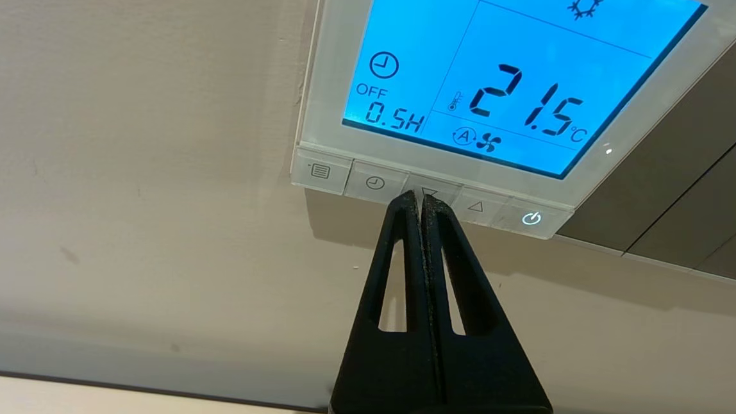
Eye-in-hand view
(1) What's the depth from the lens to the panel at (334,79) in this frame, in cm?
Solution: 10.2
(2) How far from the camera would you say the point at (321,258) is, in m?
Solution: 0.181
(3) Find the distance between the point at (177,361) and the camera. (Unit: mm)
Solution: 268
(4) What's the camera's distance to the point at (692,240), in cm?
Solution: 13.8
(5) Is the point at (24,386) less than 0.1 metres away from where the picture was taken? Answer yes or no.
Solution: No
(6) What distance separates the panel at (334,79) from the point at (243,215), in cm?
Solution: 8.2
